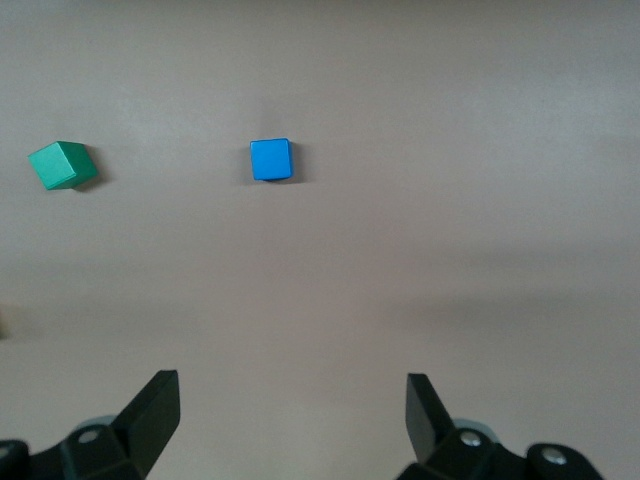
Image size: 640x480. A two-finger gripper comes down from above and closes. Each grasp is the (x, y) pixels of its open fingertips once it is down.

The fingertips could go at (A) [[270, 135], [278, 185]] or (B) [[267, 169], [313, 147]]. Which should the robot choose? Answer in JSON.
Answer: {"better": "A", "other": "finger_hits_object"}

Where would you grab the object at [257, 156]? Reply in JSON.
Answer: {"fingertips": [[248, 162], [301, 157]]}

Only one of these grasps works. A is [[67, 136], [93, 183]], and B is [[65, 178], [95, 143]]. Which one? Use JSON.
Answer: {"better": "A", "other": "finger_hits_object"}

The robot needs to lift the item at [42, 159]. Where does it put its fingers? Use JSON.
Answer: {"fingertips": [[52, 136], [79, 197]]}

